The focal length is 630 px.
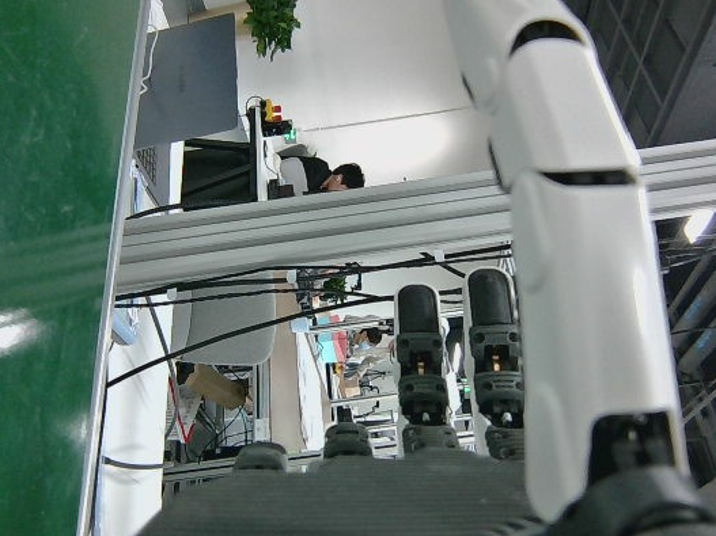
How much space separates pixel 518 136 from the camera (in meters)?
0.185

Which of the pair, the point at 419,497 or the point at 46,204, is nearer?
the point at 419,497

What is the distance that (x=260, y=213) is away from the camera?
55.7 centimetres

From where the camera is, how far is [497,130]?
0.650 ft

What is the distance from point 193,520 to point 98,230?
0.235 metres

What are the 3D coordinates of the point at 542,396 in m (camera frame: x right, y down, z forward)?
(0.037, 0.026, 0.125)

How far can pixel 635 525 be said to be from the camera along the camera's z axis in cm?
9.8

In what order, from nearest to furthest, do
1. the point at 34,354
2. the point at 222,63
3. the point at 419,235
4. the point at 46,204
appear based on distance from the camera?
the point at 34,354 < the point at 46,204 < the point at 419,235 < the point at 222,63

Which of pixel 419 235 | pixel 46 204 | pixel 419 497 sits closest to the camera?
pixel 419 497

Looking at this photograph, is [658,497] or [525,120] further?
[525,120]

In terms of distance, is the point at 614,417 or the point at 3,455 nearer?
the point at 614,417

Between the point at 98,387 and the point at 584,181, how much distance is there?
26.8 centimetres

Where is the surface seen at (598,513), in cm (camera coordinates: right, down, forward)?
(4.0, 4.1, 10.3)

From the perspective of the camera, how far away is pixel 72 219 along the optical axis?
12.93 inches

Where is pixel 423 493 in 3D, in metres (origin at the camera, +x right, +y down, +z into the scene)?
(0.019, 0.065, 0.179)

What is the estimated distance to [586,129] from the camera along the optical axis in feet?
0.587

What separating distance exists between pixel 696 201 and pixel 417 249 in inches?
9.44

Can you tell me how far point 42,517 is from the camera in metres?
0.258

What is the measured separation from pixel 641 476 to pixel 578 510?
0.012 metres

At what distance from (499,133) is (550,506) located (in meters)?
0.120

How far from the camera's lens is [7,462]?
239 mm

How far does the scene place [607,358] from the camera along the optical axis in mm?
155

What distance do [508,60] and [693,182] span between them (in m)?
0.419
